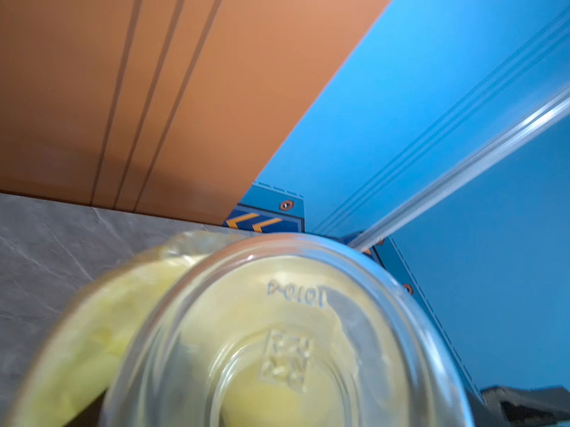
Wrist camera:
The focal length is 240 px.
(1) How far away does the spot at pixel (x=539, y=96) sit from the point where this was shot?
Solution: Approximately 58.8cm.
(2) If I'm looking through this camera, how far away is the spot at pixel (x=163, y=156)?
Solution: Approximately 43.8cm.
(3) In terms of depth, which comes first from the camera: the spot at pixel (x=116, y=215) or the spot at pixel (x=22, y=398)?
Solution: The spot at pixel (x=22, y=398).
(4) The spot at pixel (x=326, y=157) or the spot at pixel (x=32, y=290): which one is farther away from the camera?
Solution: The spot at pixel (x=326, y=157).
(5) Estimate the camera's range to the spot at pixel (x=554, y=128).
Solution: Approximately 61.1cm.
